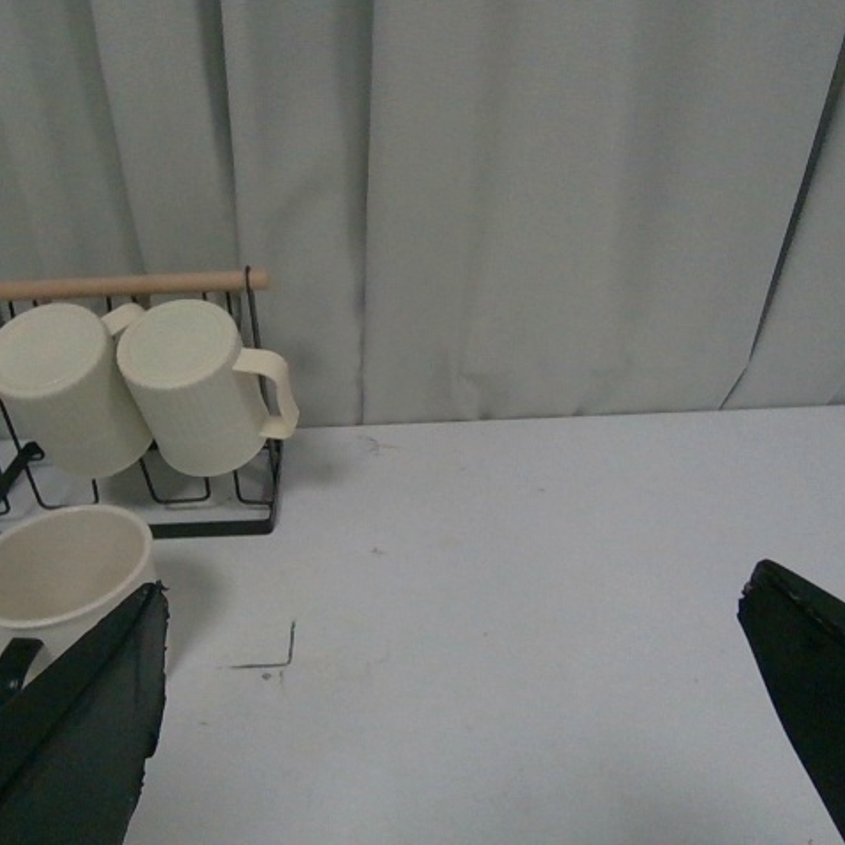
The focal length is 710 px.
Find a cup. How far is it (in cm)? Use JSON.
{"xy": [188, 371], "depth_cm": 41.5}
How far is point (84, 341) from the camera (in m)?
0.425
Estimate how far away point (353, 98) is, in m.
0.471
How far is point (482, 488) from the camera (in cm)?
55.5
